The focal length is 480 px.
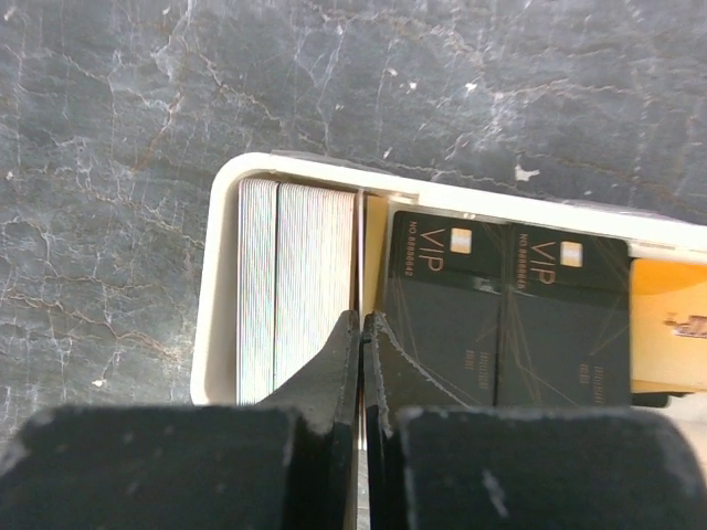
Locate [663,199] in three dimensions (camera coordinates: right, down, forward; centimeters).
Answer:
(14.4, -3.0, 21.6)

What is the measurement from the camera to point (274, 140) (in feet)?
0.723

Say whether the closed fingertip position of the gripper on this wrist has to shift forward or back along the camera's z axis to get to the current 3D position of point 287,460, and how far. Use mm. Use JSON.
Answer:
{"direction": "back", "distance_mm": 116}

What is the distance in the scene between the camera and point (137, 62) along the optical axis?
0.219 metres

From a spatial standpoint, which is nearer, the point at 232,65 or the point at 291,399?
the point at 291,399

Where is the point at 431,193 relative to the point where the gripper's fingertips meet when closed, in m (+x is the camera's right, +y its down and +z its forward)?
(0.024, -0.042, 0.013)

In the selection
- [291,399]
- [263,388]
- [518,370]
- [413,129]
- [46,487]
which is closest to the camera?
[46,487]

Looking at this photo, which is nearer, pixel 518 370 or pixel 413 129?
pixel 518 370

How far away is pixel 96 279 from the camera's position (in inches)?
9.10

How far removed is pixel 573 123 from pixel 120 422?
0.745ft

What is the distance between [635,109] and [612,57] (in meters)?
0.026

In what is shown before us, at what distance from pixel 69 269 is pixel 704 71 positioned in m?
0.308

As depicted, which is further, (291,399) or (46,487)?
(291,399)

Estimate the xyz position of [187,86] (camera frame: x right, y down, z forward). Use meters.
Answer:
(-0.076, -0.081, 0.219)

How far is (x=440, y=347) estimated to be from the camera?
0.201m

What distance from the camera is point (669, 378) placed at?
207 mm

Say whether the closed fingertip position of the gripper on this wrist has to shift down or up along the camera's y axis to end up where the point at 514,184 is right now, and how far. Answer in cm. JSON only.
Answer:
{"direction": "up", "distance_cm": 5.4}

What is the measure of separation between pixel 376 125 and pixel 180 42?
0.096 m

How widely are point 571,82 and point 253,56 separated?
0.144m

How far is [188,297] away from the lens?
230 mm

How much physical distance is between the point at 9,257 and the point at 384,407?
232mm

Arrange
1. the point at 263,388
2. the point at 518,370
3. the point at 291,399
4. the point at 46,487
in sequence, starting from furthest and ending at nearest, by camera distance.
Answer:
the point at 518,370
the point at 263,388
the point at 291,399
the point at 46,487

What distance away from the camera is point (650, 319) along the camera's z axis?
205mm

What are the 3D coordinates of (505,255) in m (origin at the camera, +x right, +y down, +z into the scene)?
(0.066, -0.004, 0.205)

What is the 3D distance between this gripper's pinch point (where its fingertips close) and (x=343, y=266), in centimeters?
2.6

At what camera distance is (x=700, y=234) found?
6.20 inches

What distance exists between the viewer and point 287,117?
0.219m
